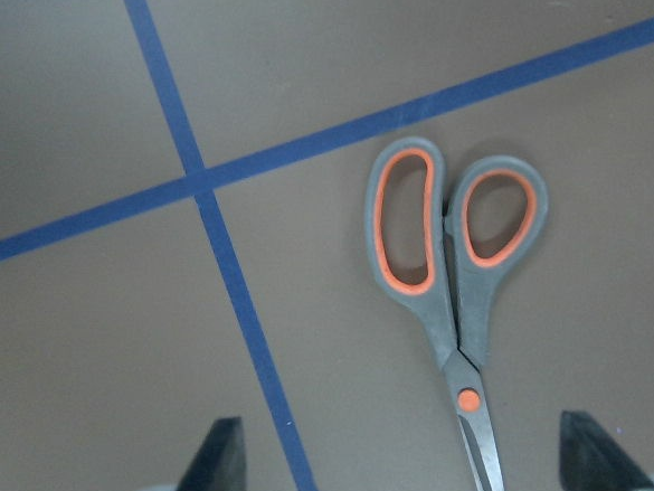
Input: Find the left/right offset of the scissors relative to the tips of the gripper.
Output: right: 3.2 centimeters
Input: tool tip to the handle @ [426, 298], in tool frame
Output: right: 1.7 centimeters, up: 2.5 centimeters and forward: 7.1 centimeters
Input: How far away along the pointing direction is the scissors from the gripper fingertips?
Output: 7.6 centimeters
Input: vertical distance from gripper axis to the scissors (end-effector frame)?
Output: up: 0.5 centimeters
